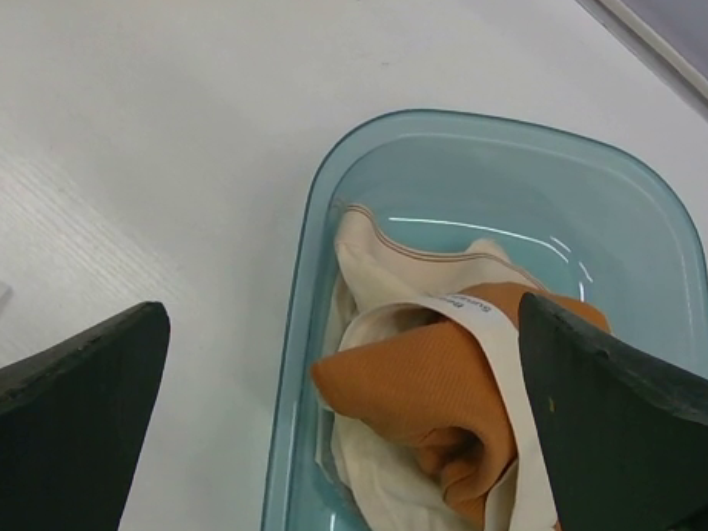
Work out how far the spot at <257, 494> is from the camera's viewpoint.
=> 0.359 meters
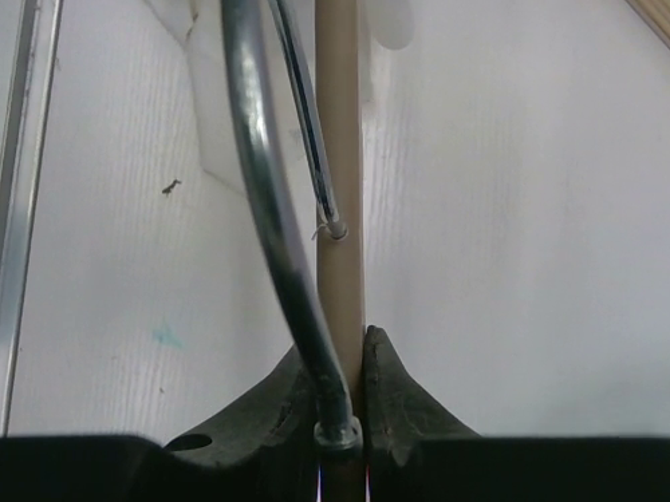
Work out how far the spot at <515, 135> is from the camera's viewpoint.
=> 0.334 meters
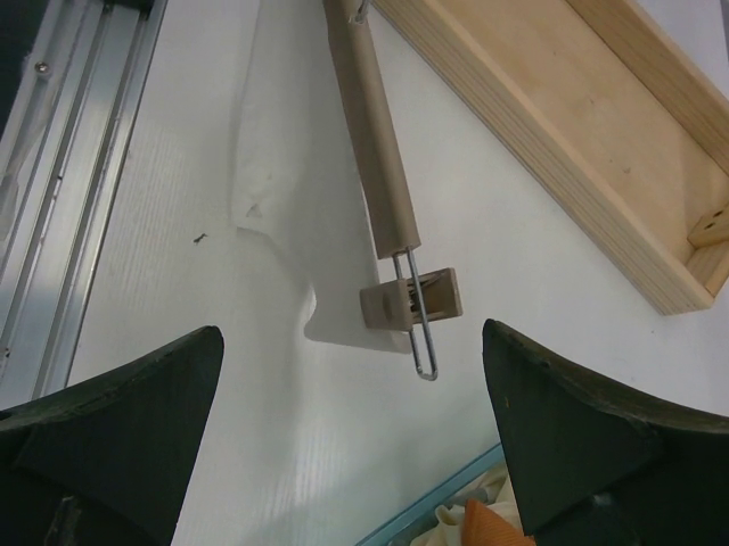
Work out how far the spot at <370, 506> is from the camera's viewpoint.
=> 0.361 meters
